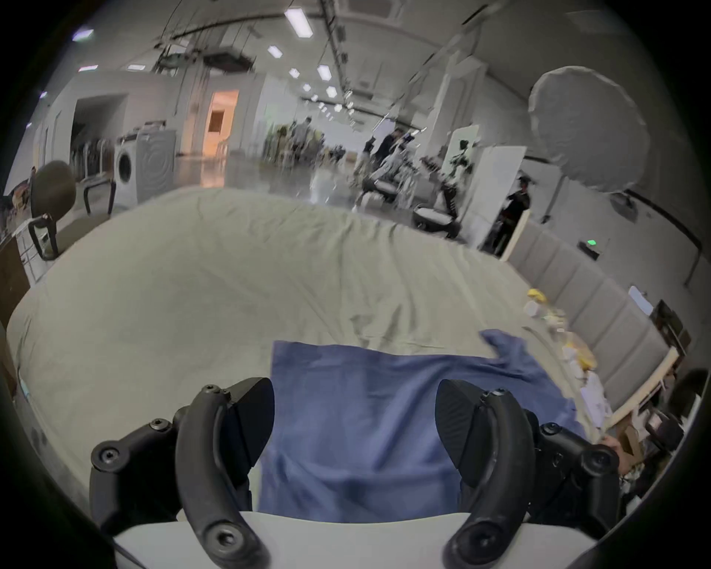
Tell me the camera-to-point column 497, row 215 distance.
7.6 ft
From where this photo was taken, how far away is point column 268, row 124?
16.2 ft
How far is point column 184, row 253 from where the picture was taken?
1.3 ft
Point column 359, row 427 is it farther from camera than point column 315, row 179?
No
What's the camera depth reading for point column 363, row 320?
1.3 ft
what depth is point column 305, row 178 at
13.4 ft
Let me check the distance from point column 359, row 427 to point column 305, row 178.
15.4 ft
